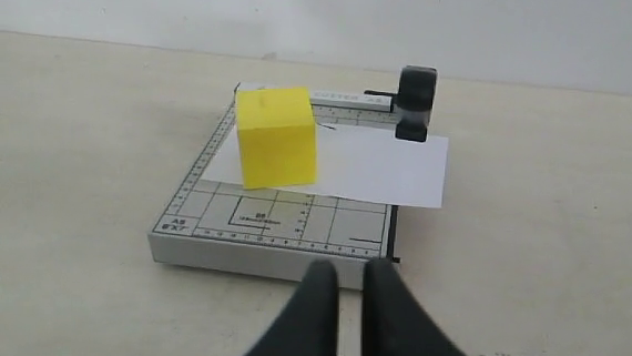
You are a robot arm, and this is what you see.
### For lining up with the yellow cube near 274,117, which lateral direction is correct for the gripper?
left

### which way from the jaws is the white paper near 366,164 in the image, right or left?
right

